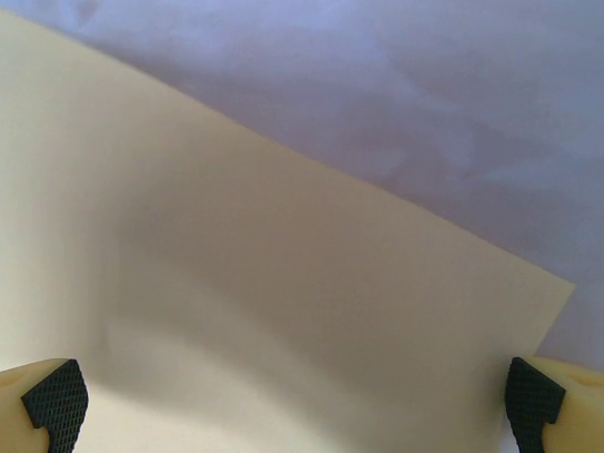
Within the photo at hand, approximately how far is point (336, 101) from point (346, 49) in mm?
11

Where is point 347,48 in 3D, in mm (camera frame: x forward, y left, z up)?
(88, -9, 36)

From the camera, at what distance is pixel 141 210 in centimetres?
9.8

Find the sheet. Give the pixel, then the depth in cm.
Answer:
(215, 311), 10.0 cm

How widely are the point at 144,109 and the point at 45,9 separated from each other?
0.031 meters

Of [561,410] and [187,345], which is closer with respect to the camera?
[561,410]

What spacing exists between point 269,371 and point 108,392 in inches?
1.60

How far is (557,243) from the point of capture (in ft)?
0.296

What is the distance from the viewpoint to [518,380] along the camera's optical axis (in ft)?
0.297

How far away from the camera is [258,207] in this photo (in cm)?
9.5

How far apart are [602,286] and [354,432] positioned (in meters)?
0.061

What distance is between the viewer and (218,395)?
0.103 m

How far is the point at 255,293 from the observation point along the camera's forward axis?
9.8cm

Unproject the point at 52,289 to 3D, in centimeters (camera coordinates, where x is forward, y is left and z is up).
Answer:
(10.3, 5.9, -1.5)

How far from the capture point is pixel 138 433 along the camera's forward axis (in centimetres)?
10.6

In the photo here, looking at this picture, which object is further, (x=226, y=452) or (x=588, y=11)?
(x=226, y=452)

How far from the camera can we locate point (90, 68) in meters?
0.094

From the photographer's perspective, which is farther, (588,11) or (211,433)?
(211,433)
